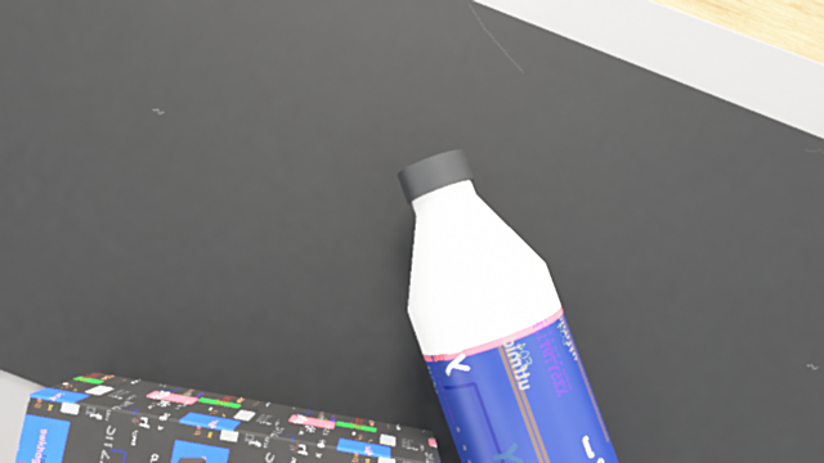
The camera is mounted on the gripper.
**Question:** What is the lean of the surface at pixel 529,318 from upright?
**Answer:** 67°

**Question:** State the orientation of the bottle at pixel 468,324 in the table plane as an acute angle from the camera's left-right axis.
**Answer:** 70°

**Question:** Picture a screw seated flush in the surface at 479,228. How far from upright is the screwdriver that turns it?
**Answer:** 33°

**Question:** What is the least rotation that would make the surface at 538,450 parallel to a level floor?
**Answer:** 4°

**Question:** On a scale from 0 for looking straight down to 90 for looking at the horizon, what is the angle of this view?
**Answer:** 4°

